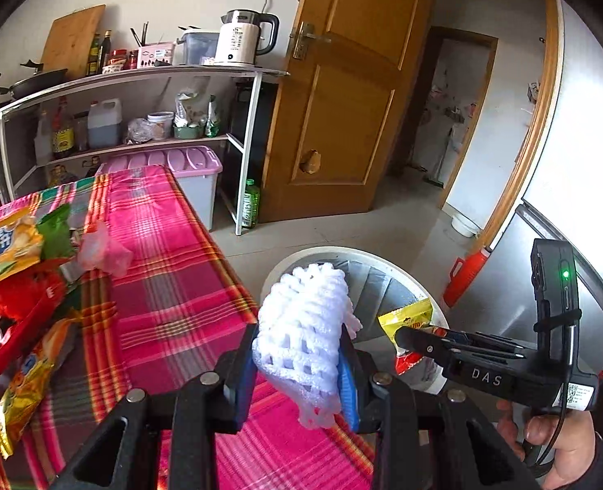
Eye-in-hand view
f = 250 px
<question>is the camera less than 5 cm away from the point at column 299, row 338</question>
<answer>no</answer>
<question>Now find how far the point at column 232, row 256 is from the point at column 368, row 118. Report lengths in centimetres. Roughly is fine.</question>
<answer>It comes to 96 cm.</answer>
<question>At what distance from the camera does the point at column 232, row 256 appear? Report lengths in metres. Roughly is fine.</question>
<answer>Looks like 1.00 m.</answer>
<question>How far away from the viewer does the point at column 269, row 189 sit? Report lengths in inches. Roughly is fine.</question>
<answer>Approximately 45 in.</answer>
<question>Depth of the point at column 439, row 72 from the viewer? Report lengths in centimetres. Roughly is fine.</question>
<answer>Approximately 219 cm.</answer>
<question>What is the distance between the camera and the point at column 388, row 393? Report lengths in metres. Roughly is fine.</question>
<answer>Depth: 0.06 m.</answer>
